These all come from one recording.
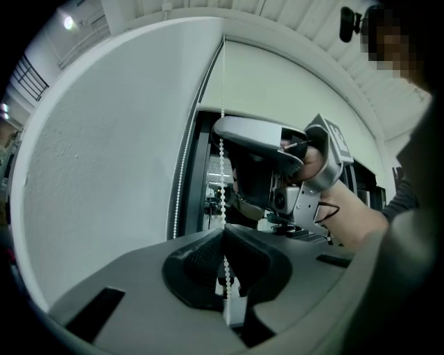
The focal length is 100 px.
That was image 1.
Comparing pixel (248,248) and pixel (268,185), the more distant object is pixel (268,185).
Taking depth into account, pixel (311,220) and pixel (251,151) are 11cm apart.
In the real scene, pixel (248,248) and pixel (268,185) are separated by 9cm, point to point.
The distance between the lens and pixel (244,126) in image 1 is 10cm.
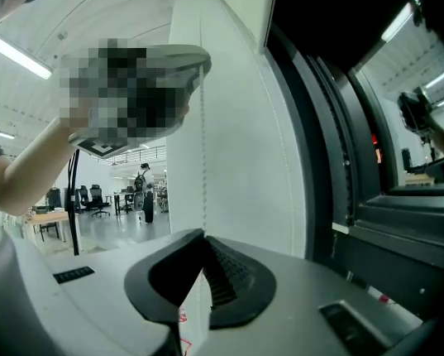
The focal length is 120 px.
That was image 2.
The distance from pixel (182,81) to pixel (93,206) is 467cm.
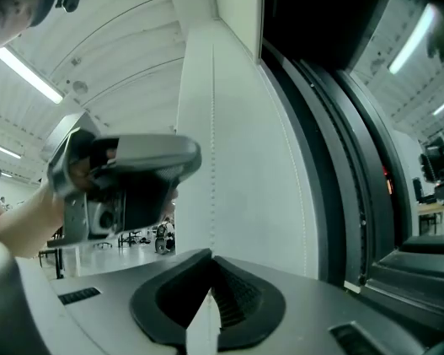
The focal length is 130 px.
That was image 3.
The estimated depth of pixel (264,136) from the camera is 24cm.
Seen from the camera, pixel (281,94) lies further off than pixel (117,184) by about 15cm.
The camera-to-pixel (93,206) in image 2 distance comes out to 258cm.
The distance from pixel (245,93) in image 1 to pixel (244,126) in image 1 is 31cm.
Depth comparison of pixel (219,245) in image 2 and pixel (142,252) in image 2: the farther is pixel (219,245) in image 2.
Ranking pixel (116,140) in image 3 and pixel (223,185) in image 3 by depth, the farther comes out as pixel (223,185) in image 3.
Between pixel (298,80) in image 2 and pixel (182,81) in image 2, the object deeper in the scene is pixel (298,80) in image 2.
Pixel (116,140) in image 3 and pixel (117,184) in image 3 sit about 5cm from each other.
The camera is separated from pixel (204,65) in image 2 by 12cm.
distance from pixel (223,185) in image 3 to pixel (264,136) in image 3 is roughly 13cm
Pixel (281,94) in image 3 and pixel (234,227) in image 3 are 30cm apart.
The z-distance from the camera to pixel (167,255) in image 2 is 6cm.
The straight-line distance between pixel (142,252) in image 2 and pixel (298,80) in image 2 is 34cm.
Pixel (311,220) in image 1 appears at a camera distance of 9cm.
